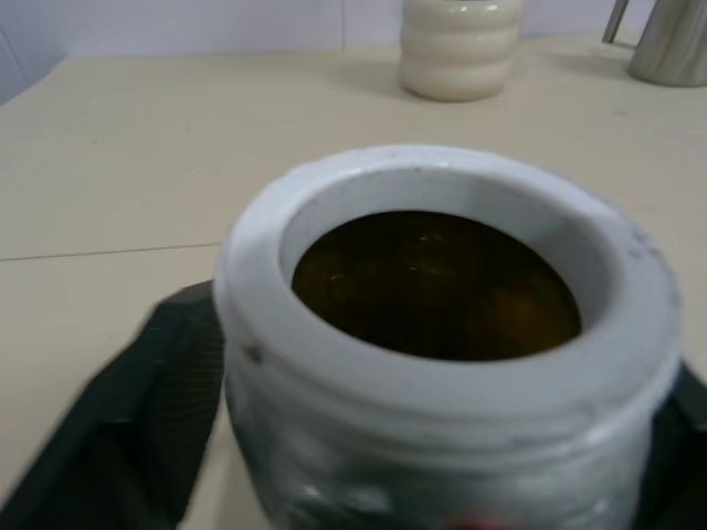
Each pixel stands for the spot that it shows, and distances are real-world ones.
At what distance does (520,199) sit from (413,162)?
0.057ft

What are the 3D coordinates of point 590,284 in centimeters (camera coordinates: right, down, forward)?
(3.4, 0.3, 6.1)

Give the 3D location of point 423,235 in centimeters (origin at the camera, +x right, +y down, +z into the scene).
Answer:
(1.2, -0.5, 7.6)

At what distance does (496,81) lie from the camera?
398mm

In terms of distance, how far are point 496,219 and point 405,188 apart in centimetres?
1.6

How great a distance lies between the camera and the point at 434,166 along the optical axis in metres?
0.07

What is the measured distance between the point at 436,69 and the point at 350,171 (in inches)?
14.62

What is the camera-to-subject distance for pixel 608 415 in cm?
5.7

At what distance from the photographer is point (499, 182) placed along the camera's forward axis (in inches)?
2.63

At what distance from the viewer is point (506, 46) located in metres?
0.38

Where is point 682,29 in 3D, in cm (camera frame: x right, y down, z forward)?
(31.6, -22.9, 41.2)

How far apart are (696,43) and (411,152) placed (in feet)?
1.67

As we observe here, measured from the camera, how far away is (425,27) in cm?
37.9

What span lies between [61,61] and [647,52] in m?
0.72

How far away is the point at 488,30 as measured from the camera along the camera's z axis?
0.36 m

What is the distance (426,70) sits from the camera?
39.7cm

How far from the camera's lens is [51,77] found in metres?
0.52
